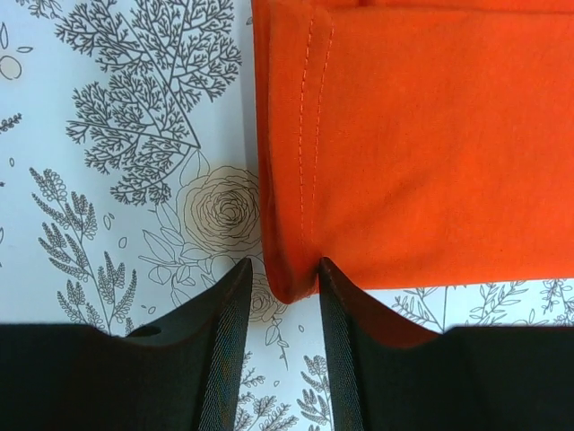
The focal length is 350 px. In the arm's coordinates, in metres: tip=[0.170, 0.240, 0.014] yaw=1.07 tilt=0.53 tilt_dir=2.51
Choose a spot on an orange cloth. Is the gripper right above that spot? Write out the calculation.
Orange cloth: pixel (415, 120)
Spot straight below the gripper: (284, 264)
Gap right in the picture: about 0.049 m
Gap up in the picture: about 0.059 m
Picture right, in the arm's axes = (cos(yaw), sin(yaw)) = (cos(1.07), sin(1.07)) = (0.480, 0.877)
Picture up, in the arm's axes = (-sin(yaw), cos(yaw)) = (-0.877, 0.480)
Move = gap right * picture right + gap up * picture up = 0.049 * (0.480, 0.877) + 0.059 * (-0.877, 0.480) = (-0.028, 0.071) m
Target = tip + move = (0.170, 0.240) + (-0.028, 0.071) = (0.142, 0.311) m
Length of the move = sqrt((-0.028)^2 + 0.071^2) = 0.076 m
Lined up (within 0.02 m)? 0.076 >= 0.02, so no
